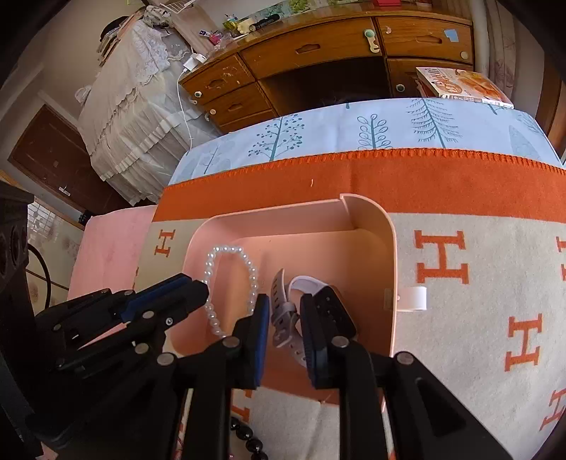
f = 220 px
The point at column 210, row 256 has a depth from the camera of 212 millimetres.
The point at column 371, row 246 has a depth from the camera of 164 millimetres.
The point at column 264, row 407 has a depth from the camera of 149 millimetres.
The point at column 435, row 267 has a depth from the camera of 136 millimetres.
